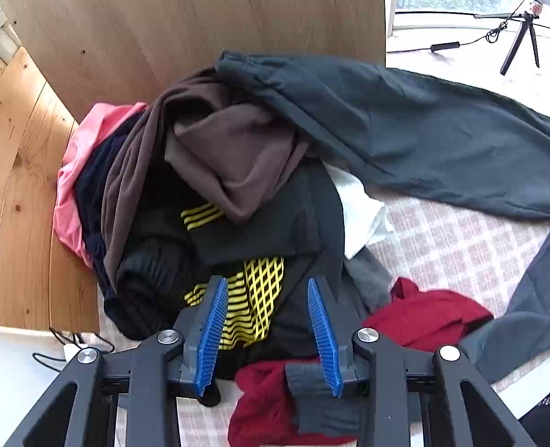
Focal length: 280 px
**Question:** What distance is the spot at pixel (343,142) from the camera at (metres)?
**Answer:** 0.294 m

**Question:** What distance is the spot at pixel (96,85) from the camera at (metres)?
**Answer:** 0.308 m

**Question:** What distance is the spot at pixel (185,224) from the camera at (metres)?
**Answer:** 0.239 m

